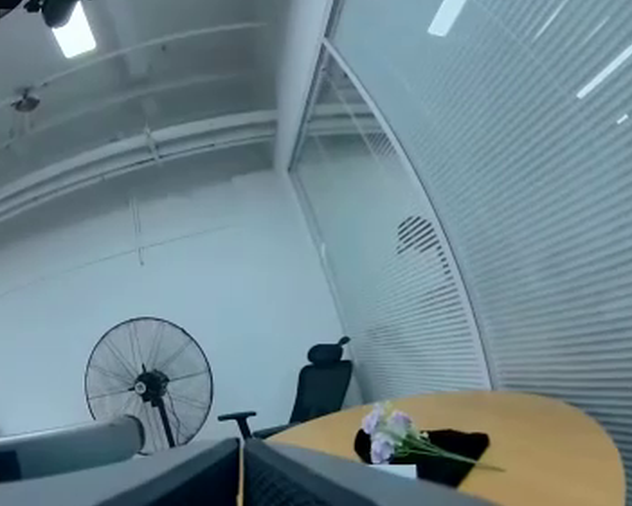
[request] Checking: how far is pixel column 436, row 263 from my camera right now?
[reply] Close to 102.6 centimeters.
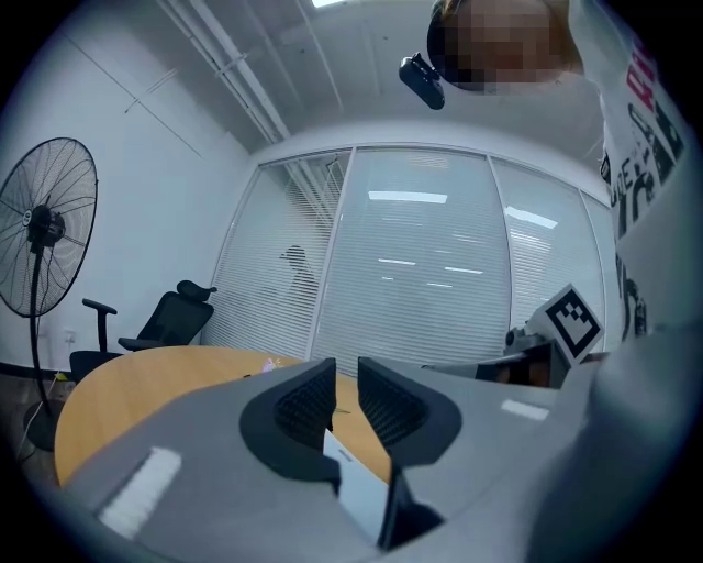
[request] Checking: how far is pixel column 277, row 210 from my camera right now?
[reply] Close to 125.4 centimeters.
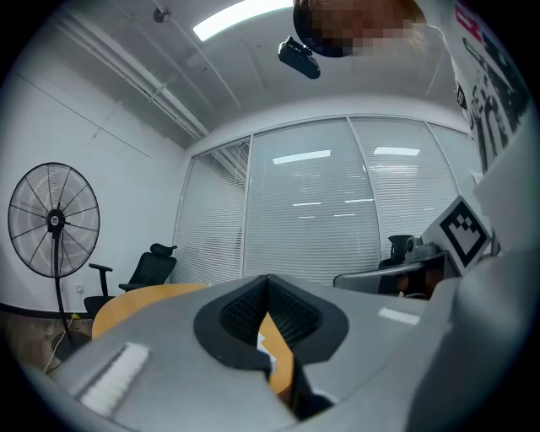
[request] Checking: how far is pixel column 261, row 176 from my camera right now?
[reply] Close to 123.0 centimeters.
